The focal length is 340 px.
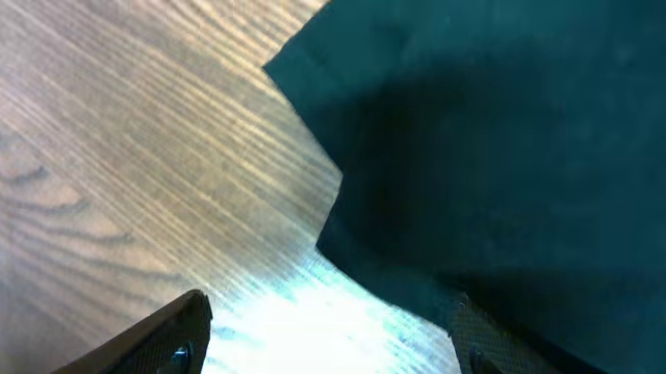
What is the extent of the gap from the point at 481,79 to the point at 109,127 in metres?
0.16

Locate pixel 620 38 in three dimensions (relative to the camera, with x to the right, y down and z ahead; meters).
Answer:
(0.079, -0.040, 0.091)

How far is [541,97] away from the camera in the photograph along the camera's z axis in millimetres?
99

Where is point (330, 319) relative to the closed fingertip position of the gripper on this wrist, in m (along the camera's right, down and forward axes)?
(0.000, 0.018, 0.039)

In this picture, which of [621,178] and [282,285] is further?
[282,285]

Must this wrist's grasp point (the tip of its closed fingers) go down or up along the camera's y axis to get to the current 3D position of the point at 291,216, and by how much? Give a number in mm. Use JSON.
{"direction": "up", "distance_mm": 23}

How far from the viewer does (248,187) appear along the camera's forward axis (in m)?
0.14

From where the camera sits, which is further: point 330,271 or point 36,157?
point 36,157

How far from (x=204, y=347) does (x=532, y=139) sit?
0.11m

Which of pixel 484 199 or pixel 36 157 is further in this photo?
pixel 36 157

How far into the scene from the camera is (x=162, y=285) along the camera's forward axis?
0.514ft

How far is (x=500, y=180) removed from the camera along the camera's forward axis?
0.10 meters

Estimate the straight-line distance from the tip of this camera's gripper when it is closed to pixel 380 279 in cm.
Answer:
3.2

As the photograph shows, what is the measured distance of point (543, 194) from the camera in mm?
103

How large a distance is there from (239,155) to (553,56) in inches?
4.39

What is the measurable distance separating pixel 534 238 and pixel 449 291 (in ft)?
0.10

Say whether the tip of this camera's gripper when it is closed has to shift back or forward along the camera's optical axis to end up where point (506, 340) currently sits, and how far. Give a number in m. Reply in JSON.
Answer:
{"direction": "back", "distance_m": 0.028}

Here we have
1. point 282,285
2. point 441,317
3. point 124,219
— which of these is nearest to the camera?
point 441,317

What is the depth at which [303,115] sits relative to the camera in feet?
0.41

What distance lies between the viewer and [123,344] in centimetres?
6.2

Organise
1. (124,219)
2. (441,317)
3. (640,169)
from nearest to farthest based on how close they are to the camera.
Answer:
1. (640,169)
2. (441,317)
3. (124,219)

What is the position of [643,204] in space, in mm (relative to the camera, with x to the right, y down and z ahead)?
(89, 5, 95)

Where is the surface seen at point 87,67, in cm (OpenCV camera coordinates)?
(-11.3, -5.5, 15.6)

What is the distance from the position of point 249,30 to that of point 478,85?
8.7 centimetres

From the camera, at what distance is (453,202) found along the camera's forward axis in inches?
4.31

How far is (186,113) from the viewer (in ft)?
0.47

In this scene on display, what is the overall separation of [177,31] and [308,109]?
0.07 metres
